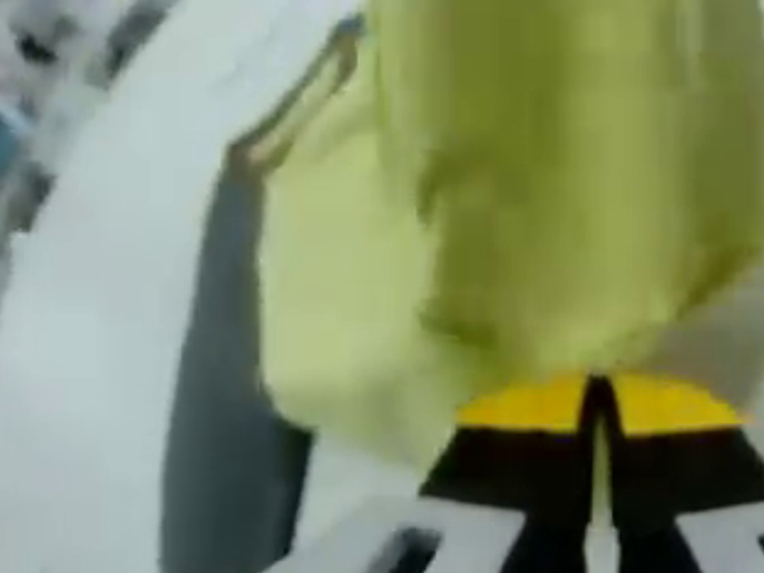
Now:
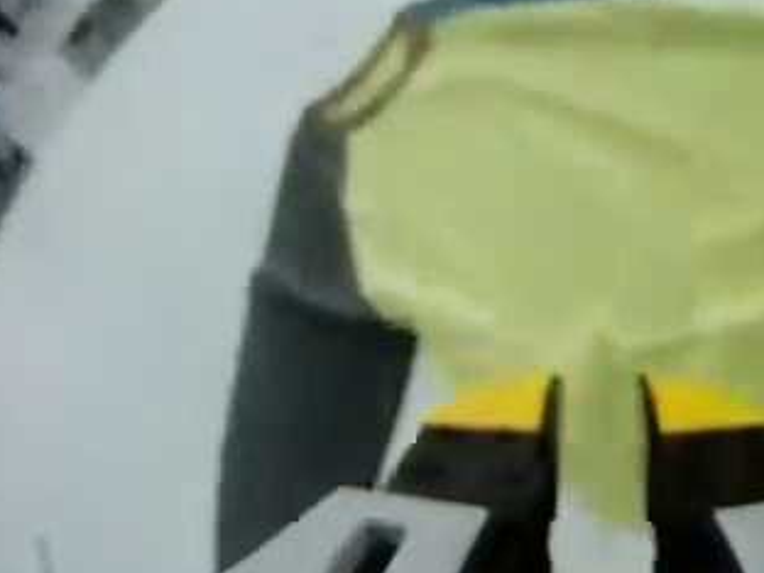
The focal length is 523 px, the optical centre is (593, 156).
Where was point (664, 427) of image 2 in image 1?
on the gripper
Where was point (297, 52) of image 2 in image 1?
[252, 78]
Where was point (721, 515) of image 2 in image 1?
on the gripper
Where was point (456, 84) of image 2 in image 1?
[388, 112]
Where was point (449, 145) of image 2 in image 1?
[371, 195]
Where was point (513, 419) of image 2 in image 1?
on the gripper
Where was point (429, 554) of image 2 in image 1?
on the gripper
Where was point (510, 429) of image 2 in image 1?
on the gripper
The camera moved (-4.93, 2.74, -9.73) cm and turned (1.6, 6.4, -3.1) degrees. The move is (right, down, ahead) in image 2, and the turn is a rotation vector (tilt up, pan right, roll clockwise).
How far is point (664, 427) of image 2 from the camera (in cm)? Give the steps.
Same point in image 1: it moves with the camera, so can't triangulate
Depth by eye ≈ 8.5 cm
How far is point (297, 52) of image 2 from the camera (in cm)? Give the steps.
Same point in image 1: (252, 78)
Lens distortion: too large to triangulate
Depth by eye ≈ 46.4 cm
